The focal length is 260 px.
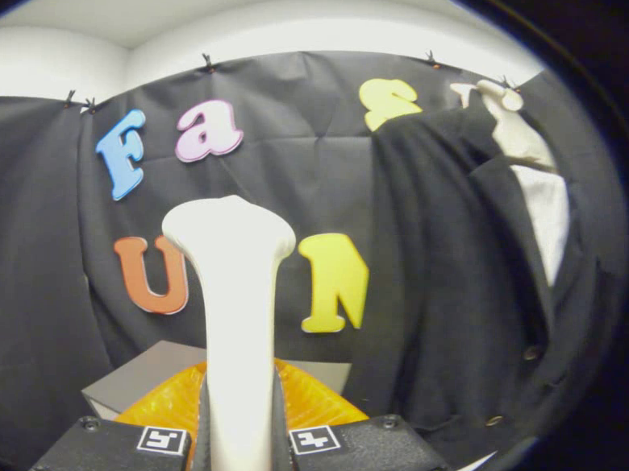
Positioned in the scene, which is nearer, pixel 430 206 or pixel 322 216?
pixel 430 206

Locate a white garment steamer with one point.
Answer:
(237, 303)

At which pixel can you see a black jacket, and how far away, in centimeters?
(447, 287), 22.6 centimeters

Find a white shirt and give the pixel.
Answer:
[539, 198]

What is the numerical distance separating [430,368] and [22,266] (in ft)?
3.50

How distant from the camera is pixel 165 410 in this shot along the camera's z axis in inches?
2.51

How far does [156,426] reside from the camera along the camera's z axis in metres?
0.05

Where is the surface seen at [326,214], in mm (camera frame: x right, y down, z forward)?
(33, -61, 660)

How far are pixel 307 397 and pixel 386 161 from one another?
0.26 meters

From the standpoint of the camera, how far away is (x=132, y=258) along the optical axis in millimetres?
684

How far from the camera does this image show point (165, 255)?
0.68 m

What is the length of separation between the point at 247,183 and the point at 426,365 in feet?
2.05

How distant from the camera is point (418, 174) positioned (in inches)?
9.68

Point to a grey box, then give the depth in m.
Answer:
(140, 375), 0.350 m

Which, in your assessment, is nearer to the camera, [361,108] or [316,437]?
[316,437]

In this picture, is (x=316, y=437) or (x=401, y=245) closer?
(x=316, y=437)

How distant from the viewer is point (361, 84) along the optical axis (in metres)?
0.62

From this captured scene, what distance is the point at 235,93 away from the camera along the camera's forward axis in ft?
2.11

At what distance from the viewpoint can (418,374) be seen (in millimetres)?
231

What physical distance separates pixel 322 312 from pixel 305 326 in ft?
0.22

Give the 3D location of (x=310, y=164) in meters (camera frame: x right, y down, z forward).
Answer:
(-0.003, -0.211, 0.657)

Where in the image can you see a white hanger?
(499,93)
